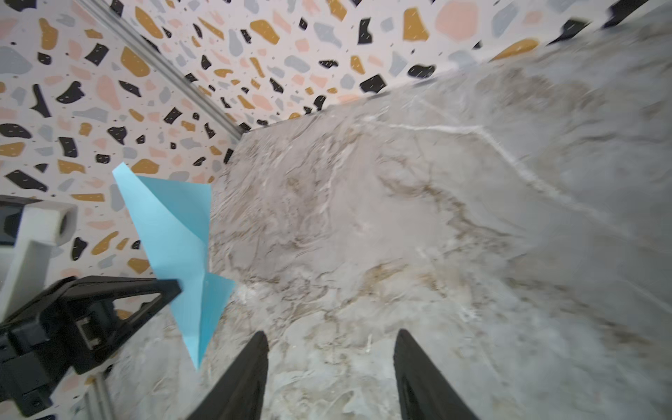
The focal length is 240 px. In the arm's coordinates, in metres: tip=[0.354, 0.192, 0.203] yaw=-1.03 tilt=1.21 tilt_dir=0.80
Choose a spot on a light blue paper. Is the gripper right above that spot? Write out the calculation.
Light blue paper: pixel (169, 206)
Going straight down, the gripper lands at: (441, 376)
Offset right in the picture ≈ -0.173 m
Offset up in the picture ≈ 0.125 m
Picture right, in the arm's axes = (cos(yaw), sin(yaw)) = (cos(-1.03), sin(-1.03)) = (0.515, -0.857)
Picture up, in the arm's axes = (-sin(yaw), cos(yaw)) = (0.857, 0.515)
Move = offset right × picture right + offset up × picture up = -0.173 × (0.515, -0.857) + 0.125 × (0.857, 0.515) = (0.018, 0.213) m
Target = tip + move = (0.354, 0.192) + (0.018, 0.213) = (0.372, 0.405) m
Length of the move = √(0.018² + 0.213²) = 0.214 m
Lined up (within 0.02 m)? 0.214 ≥ 0.02, so no
